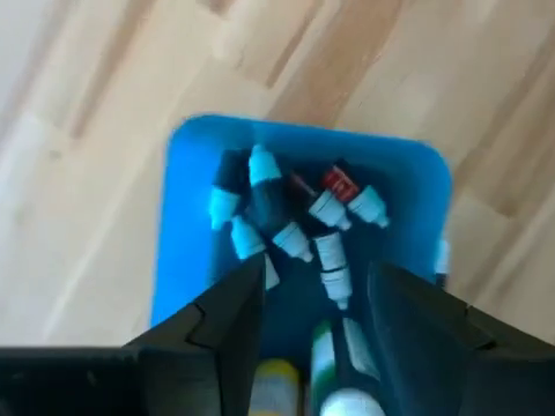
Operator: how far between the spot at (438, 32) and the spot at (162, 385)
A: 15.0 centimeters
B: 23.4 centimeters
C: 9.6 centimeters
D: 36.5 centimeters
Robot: B
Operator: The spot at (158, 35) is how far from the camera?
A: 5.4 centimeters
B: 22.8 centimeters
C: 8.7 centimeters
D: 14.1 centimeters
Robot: B
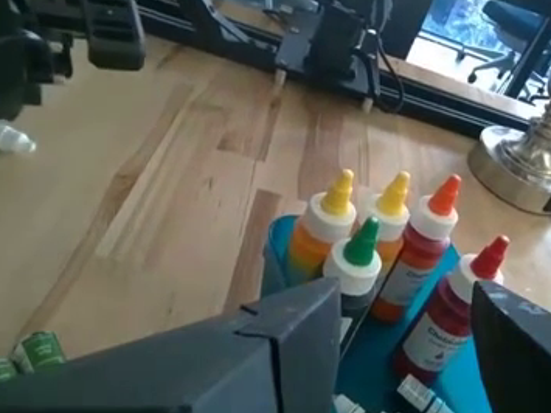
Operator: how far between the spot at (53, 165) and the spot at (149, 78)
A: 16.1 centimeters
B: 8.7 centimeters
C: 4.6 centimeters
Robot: A
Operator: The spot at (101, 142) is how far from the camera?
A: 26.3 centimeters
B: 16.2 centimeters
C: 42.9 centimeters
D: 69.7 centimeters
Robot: C
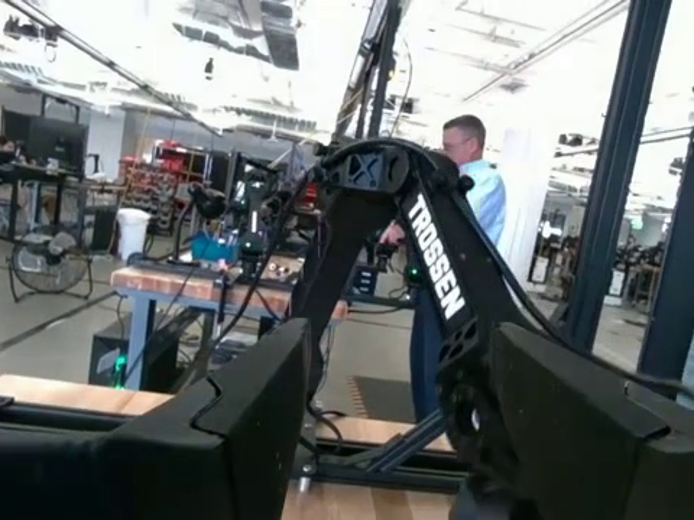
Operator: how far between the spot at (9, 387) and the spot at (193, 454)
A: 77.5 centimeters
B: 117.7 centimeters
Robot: A
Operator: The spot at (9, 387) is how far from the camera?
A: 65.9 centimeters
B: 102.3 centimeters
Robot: A
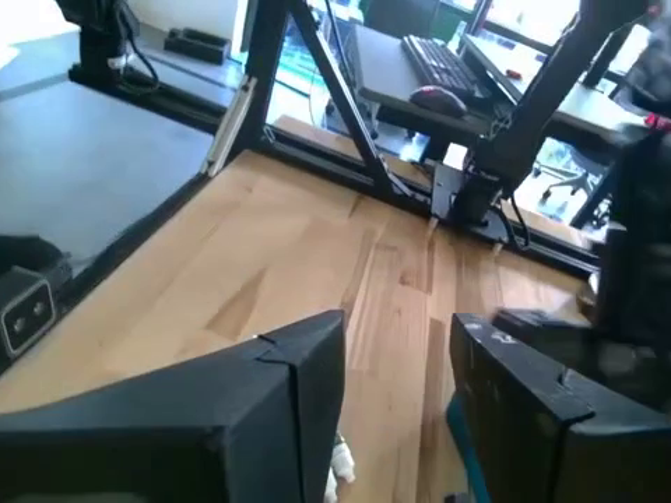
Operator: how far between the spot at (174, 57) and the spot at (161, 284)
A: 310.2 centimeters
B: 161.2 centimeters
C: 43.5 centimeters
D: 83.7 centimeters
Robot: A
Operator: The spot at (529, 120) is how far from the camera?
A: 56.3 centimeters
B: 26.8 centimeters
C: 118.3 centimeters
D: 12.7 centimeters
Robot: A
